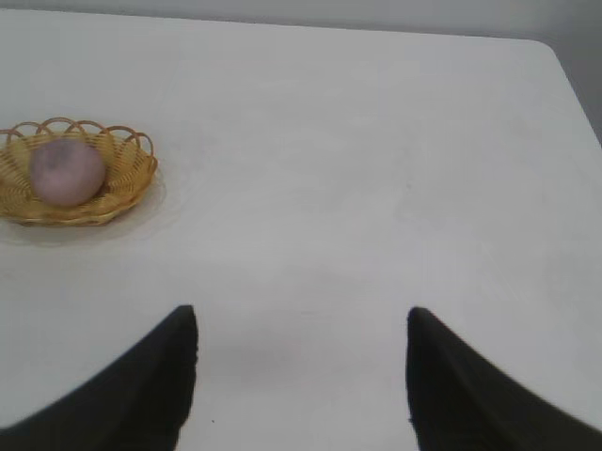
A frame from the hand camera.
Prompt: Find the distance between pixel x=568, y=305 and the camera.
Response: 14.8 inches

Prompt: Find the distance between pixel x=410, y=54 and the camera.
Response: 24.5 inches

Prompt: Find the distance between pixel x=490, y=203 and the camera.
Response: 17.6 inches

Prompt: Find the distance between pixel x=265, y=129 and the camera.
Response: 20.5 inches

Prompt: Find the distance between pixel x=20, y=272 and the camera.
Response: 15.4 inches

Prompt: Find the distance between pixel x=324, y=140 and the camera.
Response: 20.0 inches

